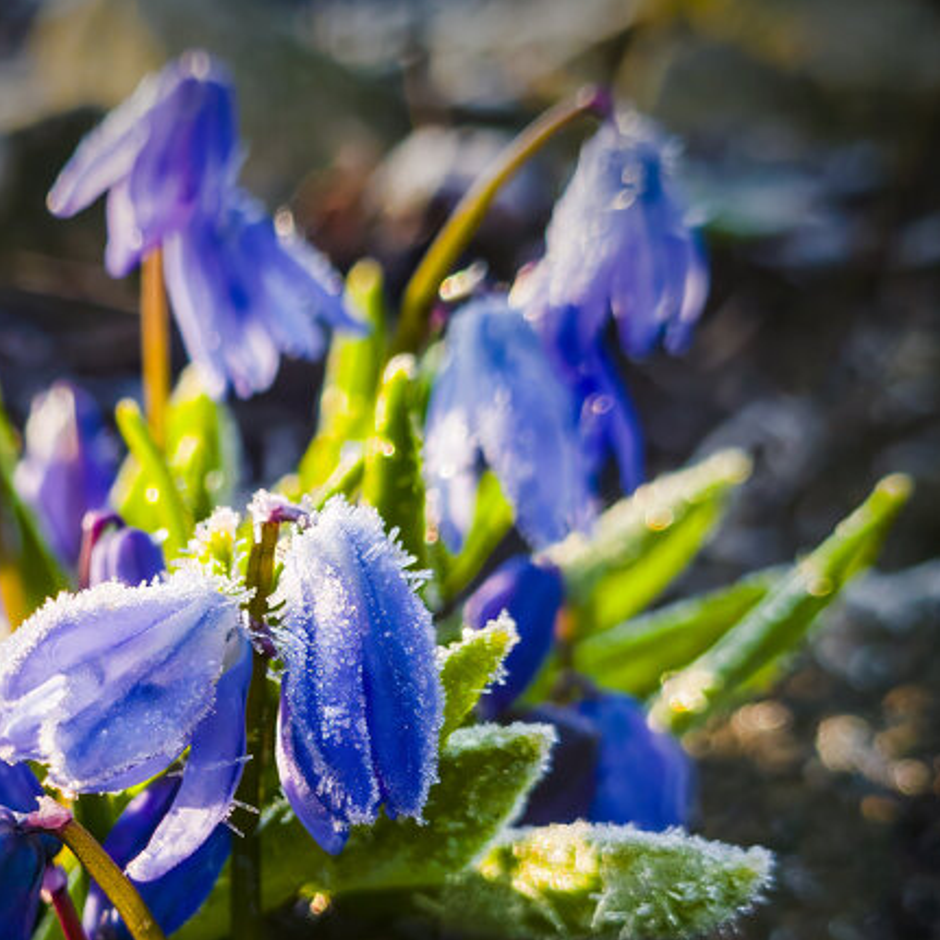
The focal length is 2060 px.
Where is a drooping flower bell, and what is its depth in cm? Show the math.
Position in the image: (354, 675)
Endpoints: (341, 845), (345, 500)
Span in pixels = sqrt((345 - 341)**2 + (845 - 500)**2) = 345 px
Real span ~ 1.5 cm
Distance = focal length * real span / span in pixels = 2060 * 1.5 / 345 = 9.0 cm
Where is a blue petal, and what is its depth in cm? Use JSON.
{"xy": [112, 679], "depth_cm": 8.7}
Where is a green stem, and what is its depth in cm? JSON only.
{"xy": [254, 873], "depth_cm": 10.0}
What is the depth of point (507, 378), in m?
0.112
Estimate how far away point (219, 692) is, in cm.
8.9
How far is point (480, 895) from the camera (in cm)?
10.8
